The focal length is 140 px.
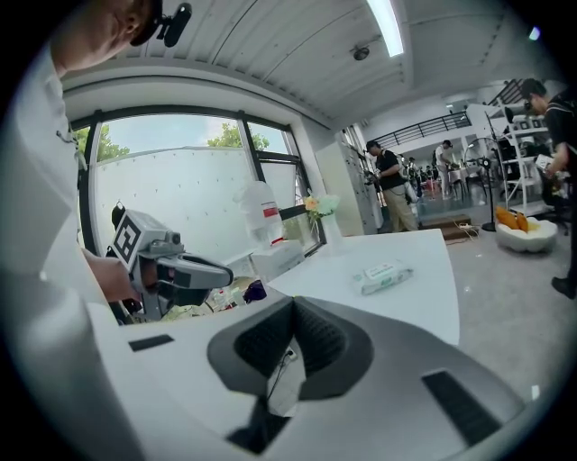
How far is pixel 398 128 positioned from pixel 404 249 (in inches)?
352.28

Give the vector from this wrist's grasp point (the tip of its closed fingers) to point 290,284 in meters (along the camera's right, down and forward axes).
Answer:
(-0.001, 0.205, 0.493)

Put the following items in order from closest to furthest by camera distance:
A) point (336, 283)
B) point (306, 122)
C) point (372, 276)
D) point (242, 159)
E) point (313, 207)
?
point (372, 276) → point (336, 283) → point (313, 207) → point (242, 159) → point (306, 122)

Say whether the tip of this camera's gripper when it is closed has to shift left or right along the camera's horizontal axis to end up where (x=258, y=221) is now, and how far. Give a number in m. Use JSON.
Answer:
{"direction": "left", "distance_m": 0.228}

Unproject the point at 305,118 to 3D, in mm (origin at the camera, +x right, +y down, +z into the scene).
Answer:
(228, -1982, 2034)

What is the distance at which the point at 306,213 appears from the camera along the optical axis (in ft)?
7.792

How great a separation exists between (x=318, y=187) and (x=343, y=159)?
0.575 m

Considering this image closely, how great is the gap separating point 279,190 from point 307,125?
52.63 inches

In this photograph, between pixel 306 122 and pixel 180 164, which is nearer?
pixel 180 164

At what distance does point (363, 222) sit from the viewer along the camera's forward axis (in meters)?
1.859

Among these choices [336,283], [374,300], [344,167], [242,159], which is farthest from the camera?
[344,167]

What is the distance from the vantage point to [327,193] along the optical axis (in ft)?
6.661

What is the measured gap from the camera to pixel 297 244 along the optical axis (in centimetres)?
105.8

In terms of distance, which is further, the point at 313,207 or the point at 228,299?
the point at 228,299

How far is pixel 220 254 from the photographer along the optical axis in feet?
4.021

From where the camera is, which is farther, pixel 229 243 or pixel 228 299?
pixel 229 243

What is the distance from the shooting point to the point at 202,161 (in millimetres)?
1177

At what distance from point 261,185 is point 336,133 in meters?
3.224

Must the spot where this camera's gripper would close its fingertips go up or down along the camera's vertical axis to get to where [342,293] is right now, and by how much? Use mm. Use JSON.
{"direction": "down", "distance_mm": 171}

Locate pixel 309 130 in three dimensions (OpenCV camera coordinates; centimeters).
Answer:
(29.9, -171.8, 204.5)

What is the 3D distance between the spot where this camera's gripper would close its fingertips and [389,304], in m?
0.367

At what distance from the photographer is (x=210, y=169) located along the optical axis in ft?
4.043

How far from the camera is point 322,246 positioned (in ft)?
7.601

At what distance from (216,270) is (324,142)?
2849mm

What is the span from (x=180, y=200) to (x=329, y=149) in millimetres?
1955

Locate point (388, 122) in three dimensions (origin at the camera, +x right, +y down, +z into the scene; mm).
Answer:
(5287, -5879, 5432)

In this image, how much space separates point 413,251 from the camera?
1.592 ft
